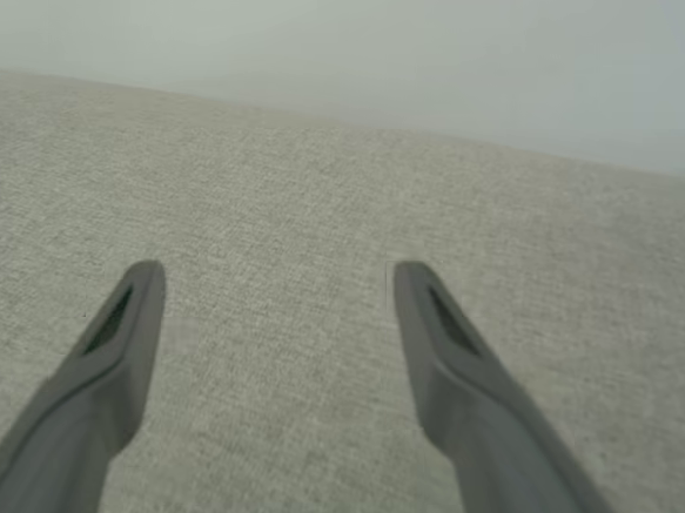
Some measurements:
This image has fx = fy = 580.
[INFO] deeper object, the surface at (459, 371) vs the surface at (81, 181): The surface at (81, 181).
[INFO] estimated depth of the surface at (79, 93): 0.33 meters.
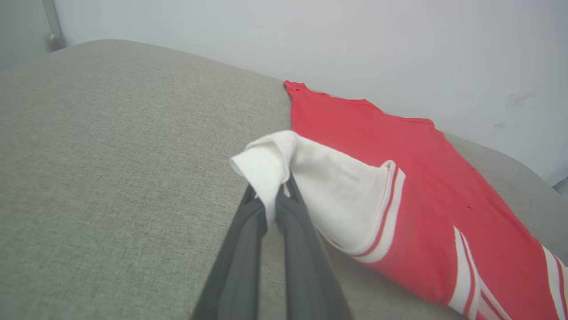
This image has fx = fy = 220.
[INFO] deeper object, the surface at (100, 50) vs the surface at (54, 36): The surface at (54, 36).
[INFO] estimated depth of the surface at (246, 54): 0.60 meters.
